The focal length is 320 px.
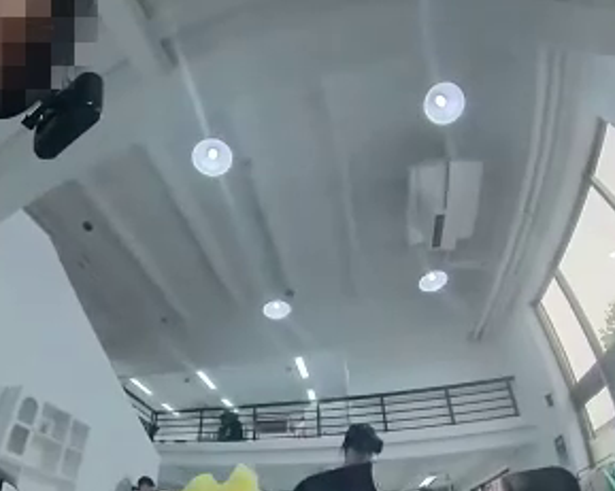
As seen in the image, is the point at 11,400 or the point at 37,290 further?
the point at 37,290

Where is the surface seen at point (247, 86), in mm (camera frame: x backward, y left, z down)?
(-1280, 202, -633)

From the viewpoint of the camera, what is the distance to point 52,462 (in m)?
1.809

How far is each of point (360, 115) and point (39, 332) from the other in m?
4.668

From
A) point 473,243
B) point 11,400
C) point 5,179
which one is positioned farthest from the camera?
point 473,243

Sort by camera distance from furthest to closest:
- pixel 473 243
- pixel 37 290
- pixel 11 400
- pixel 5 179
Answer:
pixel 473 243 > pixel 37 290 > pixel 11 400 > pixel 5 179

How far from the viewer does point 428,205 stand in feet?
16.979

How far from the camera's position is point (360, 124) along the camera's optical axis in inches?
181.35

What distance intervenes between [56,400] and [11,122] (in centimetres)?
262.6

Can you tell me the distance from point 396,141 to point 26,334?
16.795 ft

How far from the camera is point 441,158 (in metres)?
4.915

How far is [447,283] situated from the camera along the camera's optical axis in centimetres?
626.5

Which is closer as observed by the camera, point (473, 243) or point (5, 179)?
point (5, 179)

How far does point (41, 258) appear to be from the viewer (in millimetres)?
2717

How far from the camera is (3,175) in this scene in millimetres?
1284

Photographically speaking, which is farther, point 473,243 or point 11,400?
point 473,243

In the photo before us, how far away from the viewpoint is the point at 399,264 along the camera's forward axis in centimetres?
609.3

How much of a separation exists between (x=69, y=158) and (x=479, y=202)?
17.991 feet

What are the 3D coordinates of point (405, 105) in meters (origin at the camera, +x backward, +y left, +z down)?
(-4.406, -1.289, -1.828)

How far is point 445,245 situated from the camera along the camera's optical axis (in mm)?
5557

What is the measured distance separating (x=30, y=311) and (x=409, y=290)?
614.1 centimetres

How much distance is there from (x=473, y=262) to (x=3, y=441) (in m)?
7.140

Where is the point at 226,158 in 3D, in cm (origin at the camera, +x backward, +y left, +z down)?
(-431.9, 101.1, -118.3)
